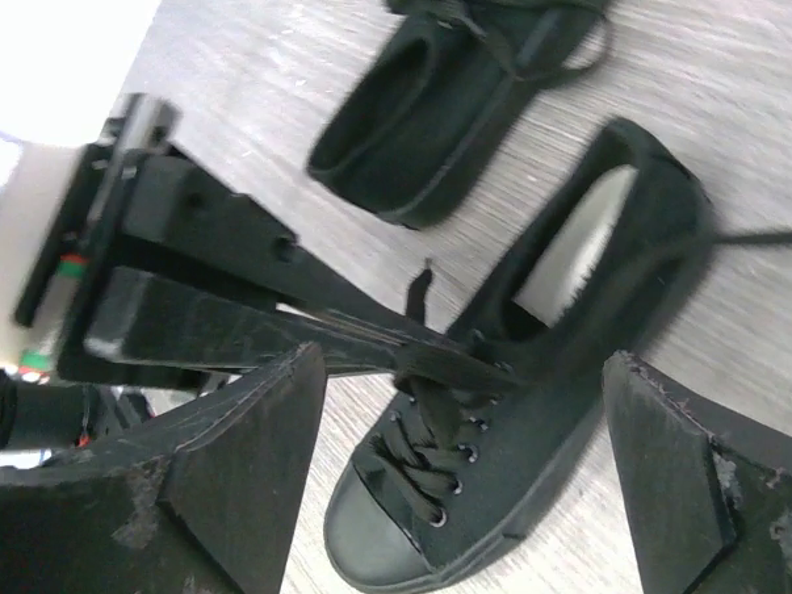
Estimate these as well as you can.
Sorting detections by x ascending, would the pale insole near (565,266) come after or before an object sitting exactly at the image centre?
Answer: after
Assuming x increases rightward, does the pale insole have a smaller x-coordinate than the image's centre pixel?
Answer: no
